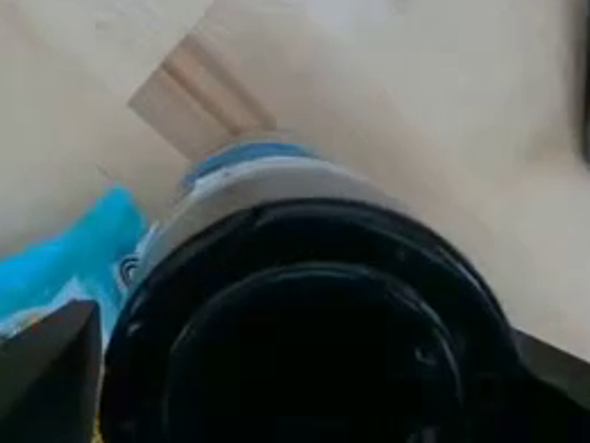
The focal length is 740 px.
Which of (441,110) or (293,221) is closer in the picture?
(293,221)

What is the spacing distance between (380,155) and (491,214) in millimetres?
31

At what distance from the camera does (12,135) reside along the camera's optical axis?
16.9 cm

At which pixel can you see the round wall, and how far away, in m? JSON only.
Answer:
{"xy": [132, 394], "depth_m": 0.077}

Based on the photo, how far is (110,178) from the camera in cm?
17.3

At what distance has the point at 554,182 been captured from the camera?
0.602ft

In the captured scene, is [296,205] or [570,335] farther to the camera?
[570,335]

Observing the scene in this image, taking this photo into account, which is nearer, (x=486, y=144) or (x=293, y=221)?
(x=293, y=221)

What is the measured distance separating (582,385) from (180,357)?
42mm

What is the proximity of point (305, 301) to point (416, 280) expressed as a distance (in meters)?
0.012

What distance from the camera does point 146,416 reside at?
7.7cm

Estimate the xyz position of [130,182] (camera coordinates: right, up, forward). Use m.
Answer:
(-0.040, 0.009, 0.173)

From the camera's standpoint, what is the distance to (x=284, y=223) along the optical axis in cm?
7.6

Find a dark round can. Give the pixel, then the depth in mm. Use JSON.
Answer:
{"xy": [307, 394], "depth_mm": 78}

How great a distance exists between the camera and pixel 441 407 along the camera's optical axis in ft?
0.260

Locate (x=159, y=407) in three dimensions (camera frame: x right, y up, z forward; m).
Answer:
(-0.014, -0.020, 0.077)

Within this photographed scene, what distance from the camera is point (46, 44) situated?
16.6cm

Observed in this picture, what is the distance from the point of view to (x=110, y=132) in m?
0.171
